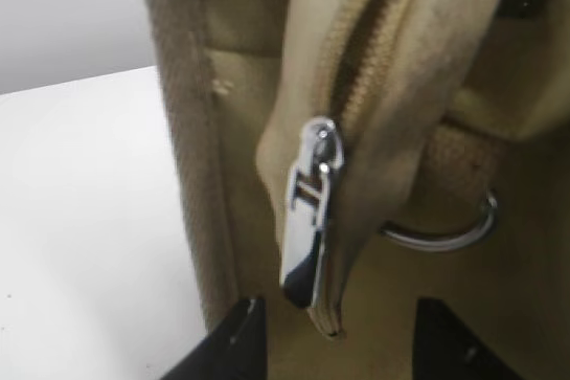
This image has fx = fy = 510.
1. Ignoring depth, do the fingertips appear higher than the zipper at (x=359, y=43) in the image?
No.
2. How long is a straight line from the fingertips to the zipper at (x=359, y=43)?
About 2.8 inches.
